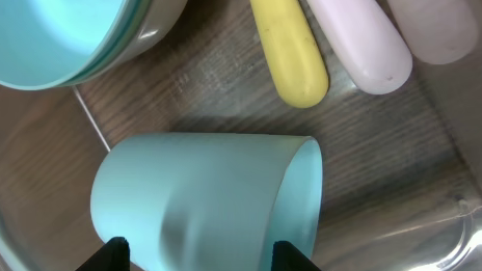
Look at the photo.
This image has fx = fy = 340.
- Report the horizontal and vertical correction that brings the gripper in line with the yellow spoon @ (293, 58).
- Right by 3.8 centimeters, then up by 3.9 centimeters
- Which way is the teal bowl @ (34, 4) from the fingertips, left or right, and how far?
- Left by 9.0 centimeters
- How far forward until the jaws are level with the teal cup @ (204, 195)?
- 2.5 centimeters
- Give me the side offset to the teal cup @ (204, 195), measured from the fingertips.
- Right by 0.1 centimeters
